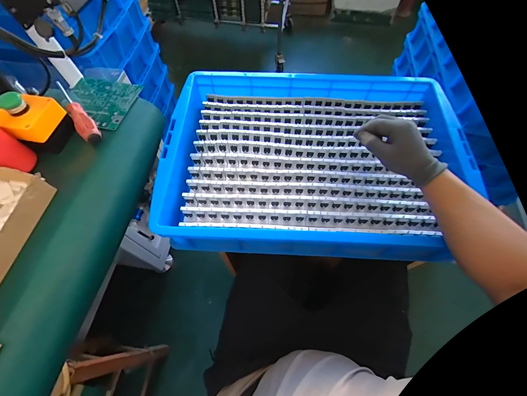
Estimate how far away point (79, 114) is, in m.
0.458
